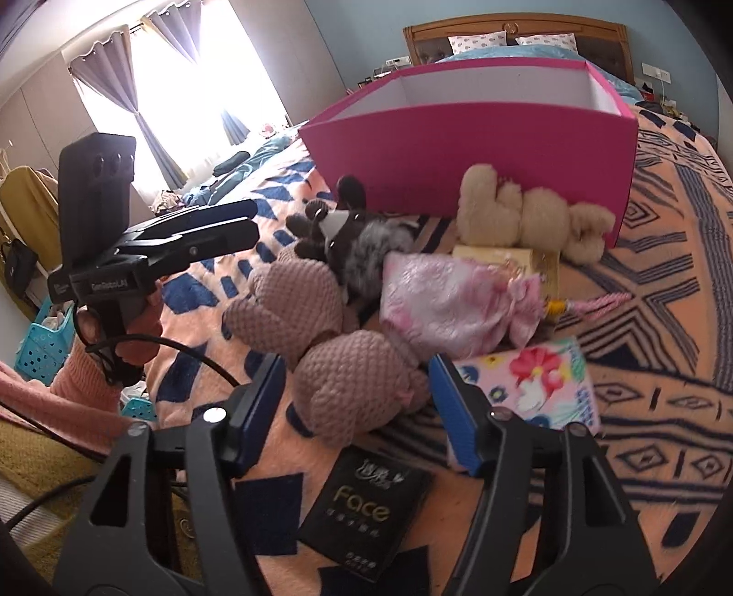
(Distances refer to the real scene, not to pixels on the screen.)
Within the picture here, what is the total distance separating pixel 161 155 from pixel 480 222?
2515 millimetres

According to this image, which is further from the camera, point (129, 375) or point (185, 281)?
point (185, 281)

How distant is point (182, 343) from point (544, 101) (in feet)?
1.774

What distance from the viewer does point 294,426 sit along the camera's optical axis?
0.162 m

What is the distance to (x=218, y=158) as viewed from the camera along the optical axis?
2144 millimetres

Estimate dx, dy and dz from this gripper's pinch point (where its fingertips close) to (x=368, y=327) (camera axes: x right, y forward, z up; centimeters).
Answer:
(0.8, 6.8, 0.9)

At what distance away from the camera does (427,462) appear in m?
0.121

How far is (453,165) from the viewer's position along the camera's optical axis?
0.623ft

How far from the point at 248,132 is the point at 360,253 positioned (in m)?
2.670

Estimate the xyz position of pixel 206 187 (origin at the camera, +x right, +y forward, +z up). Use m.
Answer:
(-1.178, 1.913, 0.799)

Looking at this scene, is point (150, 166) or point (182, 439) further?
point (150, 166)

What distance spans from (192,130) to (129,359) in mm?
2536

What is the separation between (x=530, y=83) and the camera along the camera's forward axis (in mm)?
241

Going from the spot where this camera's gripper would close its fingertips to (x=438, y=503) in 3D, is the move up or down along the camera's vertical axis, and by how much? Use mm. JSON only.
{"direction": "down", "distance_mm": 69}

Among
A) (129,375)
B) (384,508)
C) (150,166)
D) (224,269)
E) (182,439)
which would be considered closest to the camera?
(182,439)

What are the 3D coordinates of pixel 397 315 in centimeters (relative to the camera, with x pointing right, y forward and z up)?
(2.2, 14.6, -1.4)

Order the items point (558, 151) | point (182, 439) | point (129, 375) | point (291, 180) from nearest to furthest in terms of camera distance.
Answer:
point (182, 439)
point (558, 151)
point (129, 375)
point (291, 180)

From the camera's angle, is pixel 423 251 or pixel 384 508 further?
pixel 423 251

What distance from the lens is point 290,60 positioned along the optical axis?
1.948m

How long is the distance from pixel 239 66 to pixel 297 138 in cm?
172.4

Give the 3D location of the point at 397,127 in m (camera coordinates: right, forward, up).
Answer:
(0.032, 0.189, 0.123)

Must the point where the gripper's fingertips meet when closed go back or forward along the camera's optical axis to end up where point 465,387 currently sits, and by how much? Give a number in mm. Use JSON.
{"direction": "back", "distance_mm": 40}

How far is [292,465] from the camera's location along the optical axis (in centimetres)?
14.3

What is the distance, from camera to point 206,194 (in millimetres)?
1862

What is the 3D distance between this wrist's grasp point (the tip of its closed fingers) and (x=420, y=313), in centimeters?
4.1

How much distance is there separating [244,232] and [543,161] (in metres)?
0.194

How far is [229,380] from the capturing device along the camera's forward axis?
20.2 centimetres
